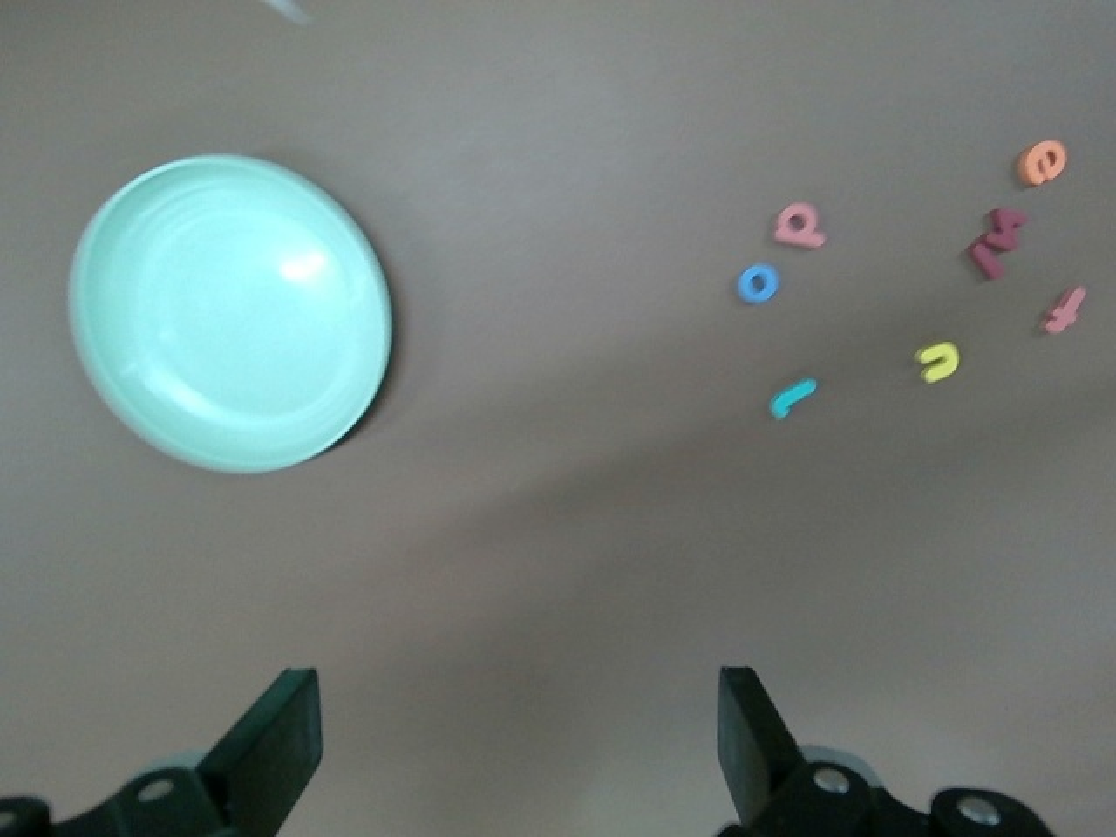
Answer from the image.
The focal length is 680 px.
Tell me how wide the green plate at (231, 306) is. (in cm)
Answer:
19.7cm
